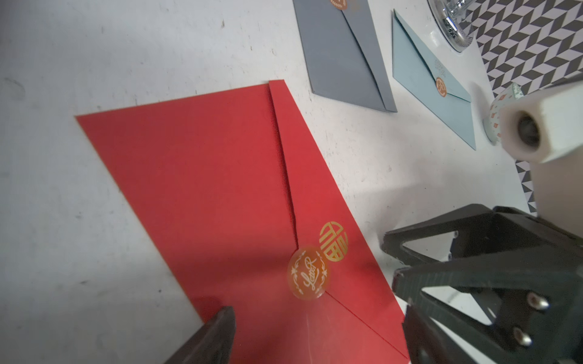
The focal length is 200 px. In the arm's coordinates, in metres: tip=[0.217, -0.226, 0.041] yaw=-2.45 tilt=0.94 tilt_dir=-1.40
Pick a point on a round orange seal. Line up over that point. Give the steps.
Round orange seal: pixel (308, 279)
Going straight down, the gripper lands at: (282, 302)
Offset right in the picture ≈ 0.017 m
Offset up in the picture ≈ 0.012 m
Picture right, in the arm's axes = (cos(yaw), sin(yaw)) = (cos(-2.45), sin(-2.45)) = (-0.770, -0.638)
Picture up, in the arm's axes = (-sin(yaw), cos(yaw)) = (0.638, -0.770)
Move = offset right × picture right + offset up × picture up = 0.017 × (-0.770, -0.638) + 0.012 × (0.638, -0.770) = (-0.005, -0.020) m
Goal = tip + move = (0.217, -0.226) + (-0.005, -0.020) = (0.212, -0.246) m
Distance to move = √((-0.005)² + (-0.020)²) = 0.021 m
Lined up to begin with (within 0.02 m)? 0.021 ≥ 0.02, so no
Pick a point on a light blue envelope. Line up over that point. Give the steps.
Light blue envelope: pixel (417, 67)
Going straight down, the gripper lands at: (282, 302)
Offset right in the picture ≈ 0.191 m
Offset up in the picture ≈ 0.267 m
Picture right, in the arm's axes = (cos(yaw), sin(yaw)) = (cos(-2.45), sin(-2.45)) = (-0.770, -0.638)
Picture up, in the arm's axes = (-sin(yaw), cos(yaw)) = (0.638, -0.770)
Move = offset right × picture right + offset up × picture up = 0.191 × (-0.770, -0.638) + 0.267 × (0.638, -0.770) = (0.023, -0.327) m
Goal = tip + move = (0.217, -0.226) + (0.023, -0.327) = (0.240, -0.553) m
Distance to move = √(0.023² + (-0.327)²) = 0.328 m
Lined up to begin with (within 0.02 m)? 0.328 ≥ 0.02, so no
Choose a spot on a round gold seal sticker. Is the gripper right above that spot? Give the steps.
Round gold seal sticker: pixel (440, 84)
Going straight down, the gripper lands at: (282, 302)
Offset right in the picture ≈ 0.250 m
Offset up in the picture ≈ 0.269 m
Picture right, in the arm's axes = (cos(yaw), sin(yaw)) = (cos(-2.45), sin(-2.45)) = (-0.770, -0.638)
Picture up, in the arm's axes = (-sin(yaw), cos(yaw)) = (0.638, -0.770)
Move = offset right × picture right + offset up × picture up = 0.250 × (-0.770, -0.638) + 0.269 × (0.638, -0.770) = (-0.021, -0.367) m
Goal = tip + move = (0.217, -0.226) + (-0.021, -0.367) = (0.196, -0.593) m
Distance to move = √((-0.021)² + (-0.367)²) = 0.368 m
Lined up (within 0.02 m)? 0.368 ≥ 0.02, so no
